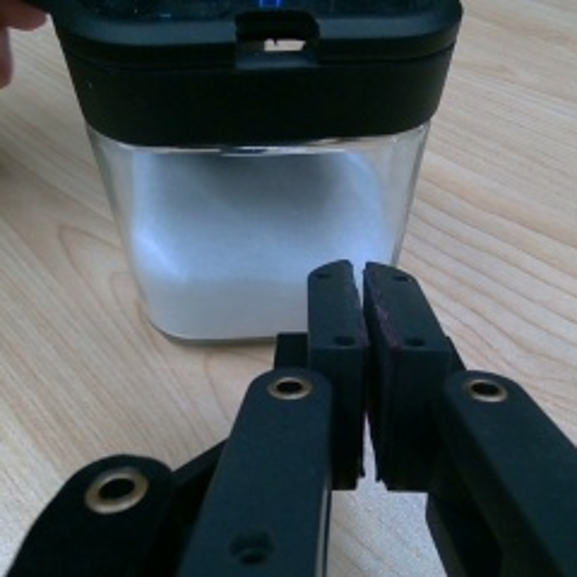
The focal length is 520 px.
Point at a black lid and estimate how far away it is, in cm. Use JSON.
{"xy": [203, 73], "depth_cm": 8.2}
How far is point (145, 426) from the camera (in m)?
0.13
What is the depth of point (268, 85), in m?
0.09
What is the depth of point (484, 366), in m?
0.15
